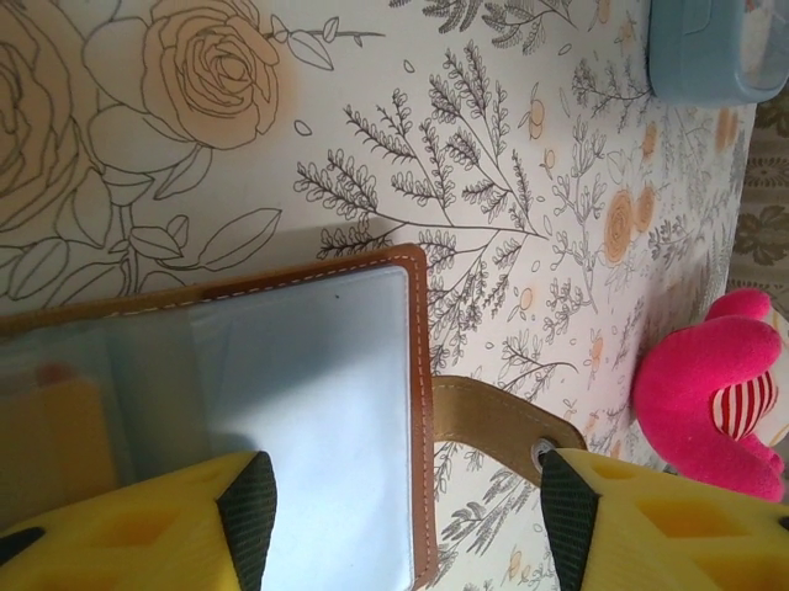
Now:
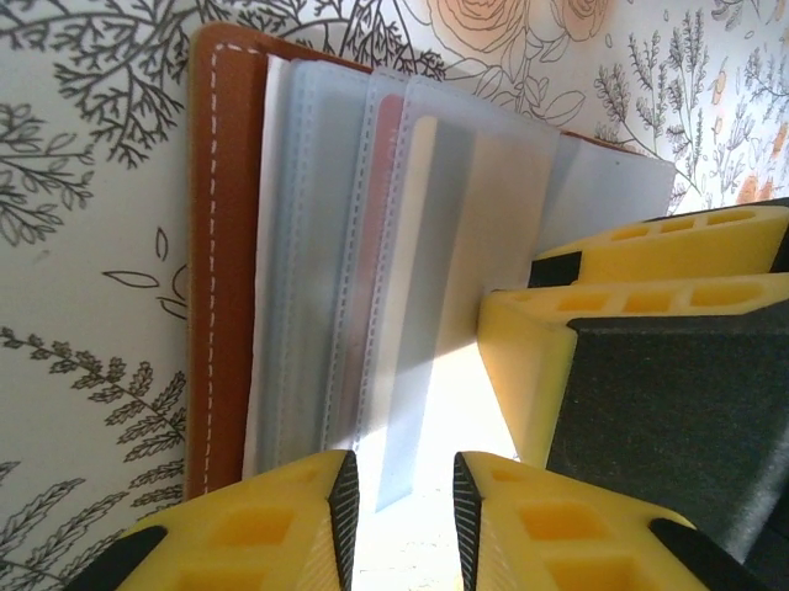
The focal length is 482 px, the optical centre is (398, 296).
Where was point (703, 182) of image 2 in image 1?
[546, 224]
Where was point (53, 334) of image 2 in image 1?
out of view
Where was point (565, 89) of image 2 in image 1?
[231, 215]
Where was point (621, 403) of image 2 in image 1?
moved
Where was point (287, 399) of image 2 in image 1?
out of view
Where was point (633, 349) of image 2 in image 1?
moved
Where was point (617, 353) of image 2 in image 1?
moved
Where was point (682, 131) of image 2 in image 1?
[490, 184]
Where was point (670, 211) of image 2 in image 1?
[501, 274]
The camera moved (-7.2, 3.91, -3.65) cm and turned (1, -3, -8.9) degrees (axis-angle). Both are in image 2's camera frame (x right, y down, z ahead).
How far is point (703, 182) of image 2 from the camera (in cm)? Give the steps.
Same point in image 1: (546, 224)
Lens distortion: small
With the camera's turn undone = (546, 224) rotated by (-1, 3, 8.9) degrees = (583, 257)
Disparity in x = 583 - 703 = -120 px
Pixels from centre = 583 - 398 = 185 px
Depth = (focal length · move right - pixels from centre · move ahead) / disparity = (482 · (-7.2) - 185 · (-3.65)) / (-120) = (-3470.4 - (-675.25)) / (-120) = -2795.15 / (-120) = 23.3 cm
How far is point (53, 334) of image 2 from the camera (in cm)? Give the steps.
Same point in image 1: out of view, so can't triangulate
Estimated depth ≈ 6.8 cm
